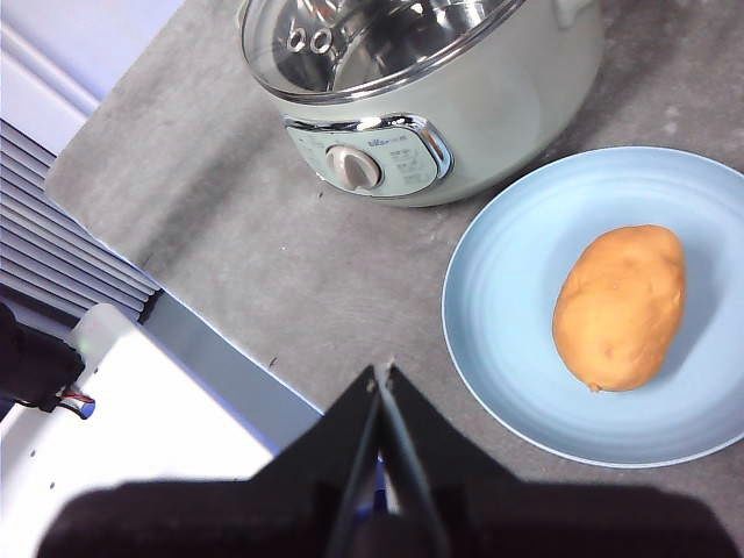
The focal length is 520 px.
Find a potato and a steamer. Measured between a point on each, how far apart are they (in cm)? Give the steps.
Potato: pixel (619, 305), depth ≈ 26.5 cm
Steamer: pixel (512, 105), depth ≈ 32.2 cm
Difference across the image ≈ 12.6 cm
Depth difference = 32.2 - 26.5 = 5.7 cm
Distance = √(difference across the image² + depth difference²) = √(12.6² + 5.7²) = 13.8 cm
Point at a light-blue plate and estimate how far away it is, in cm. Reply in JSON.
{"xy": [500, 292], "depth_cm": 35.4}
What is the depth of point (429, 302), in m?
0.380
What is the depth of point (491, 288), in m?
0.357
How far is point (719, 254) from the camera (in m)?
0.307
